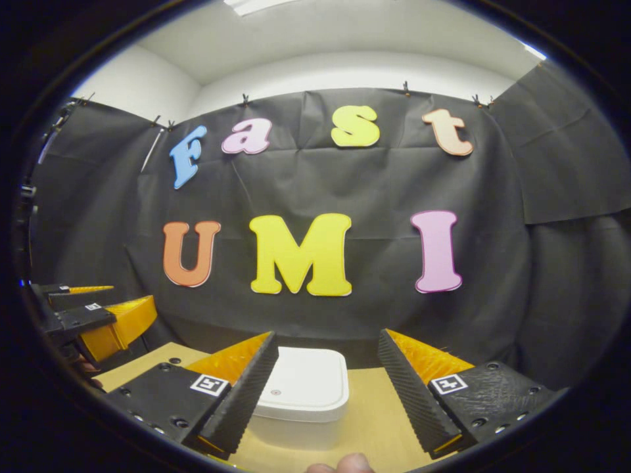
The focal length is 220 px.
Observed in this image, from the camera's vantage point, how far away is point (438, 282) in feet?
1.88

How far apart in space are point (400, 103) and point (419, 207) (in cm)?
62.0

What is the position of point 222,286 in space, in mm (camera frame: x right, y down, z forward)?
(-341, 200, 690)

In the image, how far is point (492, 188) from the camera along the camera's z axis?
1.824ft

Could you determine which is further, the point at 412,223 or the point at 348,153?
the point at 348,153

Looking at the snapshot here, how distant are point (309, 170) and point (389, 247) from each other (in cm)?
42.4

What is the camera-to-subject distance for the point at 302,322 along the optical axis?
63.6cm

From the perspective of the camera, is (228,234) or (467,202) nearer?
(467,202)

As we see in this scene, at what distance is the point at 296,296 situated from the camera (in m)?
0.66

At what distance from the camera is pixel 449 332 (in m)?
0.56

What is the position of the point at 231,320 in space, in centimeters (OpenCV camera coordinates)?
(-30.9, 33.9, 66.0)

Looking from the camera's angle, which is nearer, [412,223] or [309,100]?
[412,223]

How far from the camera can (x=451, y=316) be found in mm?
564

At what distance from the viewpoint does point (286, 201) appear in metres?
0.72

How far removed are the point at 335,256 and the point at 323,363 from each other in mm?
388

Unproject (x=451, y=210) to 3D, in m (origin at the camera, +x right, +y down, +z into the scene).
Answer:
(0.463, -0.106, 0.602)

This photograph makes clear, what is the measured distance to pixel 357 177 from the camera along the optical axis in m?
0.71

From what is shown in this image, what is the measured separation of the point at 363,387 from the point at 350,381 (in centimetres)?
5.6

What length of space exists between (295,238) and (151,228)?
75.8cm

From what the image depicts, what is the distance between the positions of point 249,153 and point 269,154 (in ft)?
0.32

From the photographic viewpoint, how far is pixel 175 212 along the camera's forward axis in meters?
0.80
